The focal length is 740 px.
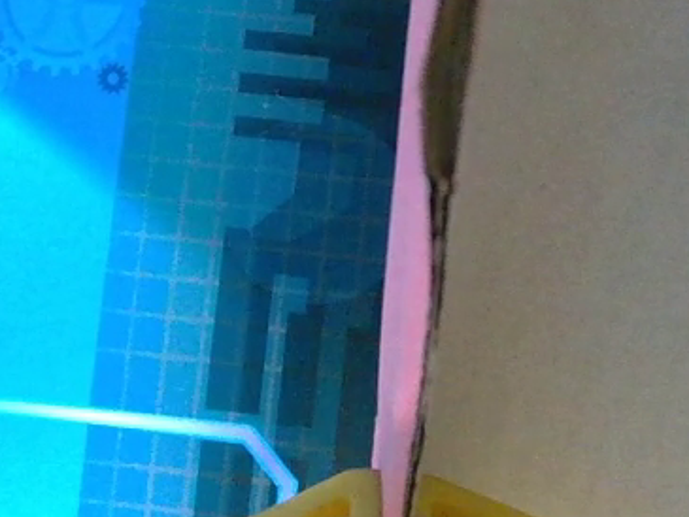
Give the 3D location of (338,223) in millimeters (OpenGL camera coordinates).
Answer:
(-5, 34, -712)

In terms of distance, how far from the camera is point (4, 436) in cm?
72.5

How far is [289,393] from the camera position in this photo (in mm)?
711

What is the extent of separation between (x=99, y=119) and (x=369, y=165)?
267 millimetres

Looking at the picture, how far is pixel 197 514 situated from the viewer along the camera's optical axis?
2.339 feet

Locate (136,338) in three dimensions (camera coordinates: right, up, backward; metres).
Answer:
(-0.198, -0.077, -0.720)

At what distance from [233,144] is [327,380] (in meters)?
0.24

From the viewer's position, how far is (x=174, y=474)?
71.5 centimetres

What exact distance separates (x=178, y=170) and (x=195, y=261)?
8.9cm

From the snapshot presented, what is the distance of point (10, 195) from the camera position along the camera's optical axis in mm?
732

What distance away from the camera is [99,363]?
72.2cm

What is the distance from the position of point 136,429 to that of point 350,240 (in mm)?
271

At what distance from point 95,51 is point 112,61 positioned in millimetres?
20

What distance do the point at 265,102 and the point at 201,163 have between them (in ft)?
0.28

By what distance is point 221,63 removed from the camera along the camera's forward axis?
0.72 meters

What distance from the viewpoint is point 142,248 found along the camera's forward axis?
72.3 centimetres

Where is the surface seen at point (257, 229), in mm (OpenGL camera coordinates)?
(-83, 28, -716)

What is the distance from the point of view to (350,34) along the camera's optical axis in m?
0.72
